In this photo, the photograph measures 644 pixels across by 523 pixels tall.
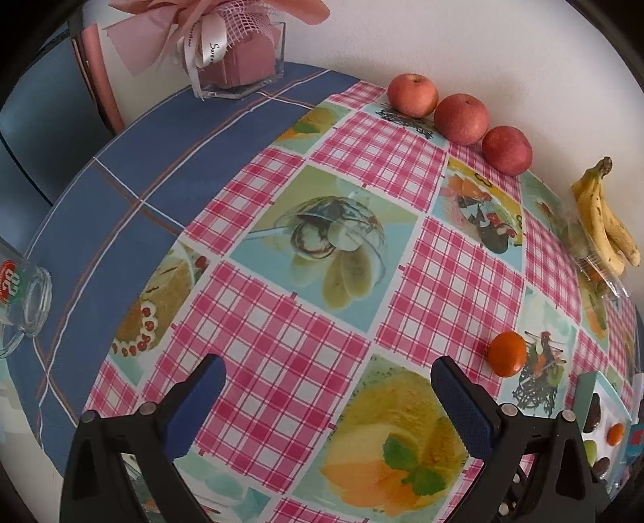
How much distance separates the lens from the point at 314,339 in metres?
0.155

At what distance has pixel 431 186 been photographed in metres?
0.212

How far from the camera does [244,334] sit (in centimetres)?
15.2

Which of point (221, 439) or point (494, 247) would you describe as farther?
point (494, 247)

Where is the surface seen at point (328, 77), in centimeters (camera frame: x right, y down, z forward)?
(0.4, -33.8, 30.1)

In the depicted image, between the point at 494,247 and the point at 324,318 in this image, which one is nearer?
the point at 324,318

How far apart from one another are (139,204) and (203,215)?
0.274 ft

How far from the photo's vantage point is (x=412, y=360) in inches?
6.12

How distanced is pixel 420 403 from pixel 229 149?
283mm

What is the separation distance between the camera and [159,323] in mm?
147

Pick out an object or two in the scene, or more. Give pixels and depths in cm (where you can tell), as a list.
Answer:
- glass mug (24, 297)
- pink gift box (237, 48)
- tangerine (507, 353): 13.7 cm

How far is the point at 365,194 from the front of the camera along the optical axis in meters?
0.202

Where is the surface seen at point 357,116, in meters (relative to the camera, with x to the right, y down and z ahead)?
(0.038, -0.201, 0.247)

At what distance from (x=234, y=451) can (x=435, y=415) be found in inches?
5.40

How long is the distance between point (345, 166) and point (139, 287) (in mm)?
209

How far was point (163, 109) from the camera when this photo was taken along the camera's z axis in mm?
251

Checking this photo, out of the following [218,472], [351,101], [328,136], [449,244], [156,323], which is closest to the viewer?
[218,472]

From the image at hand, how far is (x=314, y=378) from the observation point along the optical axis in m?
0.147
